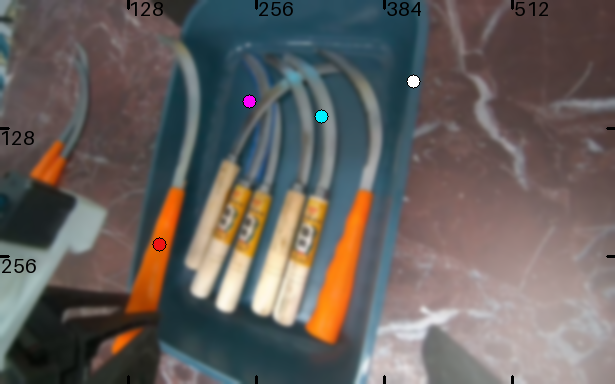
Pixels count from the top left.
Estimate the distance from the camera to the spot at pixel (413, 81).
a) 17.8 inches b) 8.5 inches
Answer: b
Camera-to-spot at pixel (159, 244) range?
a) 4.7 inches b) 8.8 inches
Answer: b
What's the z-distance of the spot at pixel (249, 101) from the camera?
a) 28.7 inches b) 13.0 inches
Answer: b
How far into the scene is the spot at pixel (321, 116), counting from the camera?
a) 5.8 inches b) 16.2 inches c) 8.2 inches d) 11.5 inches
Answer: d
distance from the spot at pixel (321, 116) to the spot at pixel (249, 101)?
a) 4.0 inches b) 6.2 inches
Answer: a
